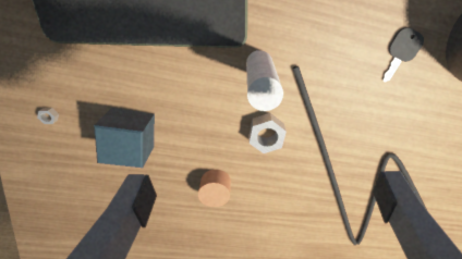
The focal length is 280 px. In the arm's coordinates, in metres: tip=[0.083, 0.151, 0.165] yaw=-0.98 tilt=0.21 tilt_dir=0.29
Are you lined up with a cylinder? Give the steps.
Cylinder: pixel (263, 82)
Spot straight below the gripper: (254, 78)
Error right in the picture ≈ 0.004 m
Error up in the picture ≈ 0.022 m
Picture right, in the arm's axes = (cos(yaw), sin(yaw)) = (cos(-0.98), sin(-0.98)) = (0.557, -0.830)
Picture up, in the arm's axes = (-sin(yaw), cos(yaw)) = (0.830, 0.557)
Move = error right · picture right + error up · picture up = 0.004 · (0.557, -0.830) + 0.022 · (0.830, 0.557) = (0.020, 0.009) m
New position = tip + move = (0.083, 0.151) + (0.020, 0.009) = (0.103, 0.160) m
Distance to move = √(0.020² + 0.009²) = 0.022 m
Lined up (within 0.02 m)? 0.022 ≥ 0.02, so no
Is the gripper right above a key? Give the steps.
Key: pixel (403, 49)
Spot straight below the gripper: (254, 78)
Error right in the picture ≈ 0.134 m
Error up in the picture ≈ 0.024 m
Picture right, in the arm's axes = (cos(yaw), sin(yaw)) = (cos(-0.98), sin(-0.98)) = (0.557, -0.830)
Picture up, in the arm's axes = (-sin(yaw), cos(yaw)) = (0.830, 0.557)
Move = error right · picture right + error up · picture up = 0.134 · (0.557, -0.830) + 0.024 · (0.830, 0.557) = (0.095, -0.098) m
New position = tip + move = (0.083, 0.151) + (0.095, -0.098) = (0.178, 0.053) m
Distance to move = √(0.095² + (-0.098)²) = 0.136 m
Lined up (within 0.02 m)? 0.136 ≥ 0.02, so no
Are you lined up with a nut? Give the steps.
Nut: pixel (268, 142)
Spot straight below the gripper: (254, 78)
Error right in the picture ≈ 0.012 m
Error up in the picture ≈ -0.063 m
Picture right, in the arm's axes = (cos(yaw), sin(yaw)) = (cos(-0.98), sin(-0.98)) = (0.557, -0.830)
Picture up, in the arm's axes = (-sin(yaw), cos(yaw)) = (0.830, 0.557)
Move = error right · picture right + error up · picture up = 0.012 · (0.557, -0.830) + (-0.063) · (0.830, 0.557) = (-0.046, -0.045) m
New position = tip + move = (0.083, 0.151) + (-0.046, -0.045) = (0.037, 0.106) m
Distance to move = √((-0.046)² + (-0.045)²) = 0.064 m
Lined up (within 0.02 m)? 0.064 ≥ 0.02, so no
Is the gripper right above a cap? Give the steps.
Cap: pixel (215, 188)
Spot straight below the gripper: (254, 78)
Error right in the picture ≈ -0.043 m
Error up in the picture ≈ -0.107 m
Picture right, in the arm's axes = (cos(yaw), sin(yaw)) = (cos(-0.98), sin(-0.98)) = (0.557, -0.830)
Picture up, in the arm's axes = (-sin(yaw), cos(yaw)) = (0.830, 0.557)
Move = error right · picture right + error up · picture up = -0.043 · (0.557, -0.830) + (-0.107) · (0.830, 0.557) = (-0.113, -0.024) m
New position = tip + move = (0.083, 0.151) + (-0.113, -0.024) = (-0.030, 0.127) m
Distance to move = √((-0.113)² + (-0.024)²) = 0.116 m
Lined up (within 0.02 m)? 0.116 ≥ 0.02, so no
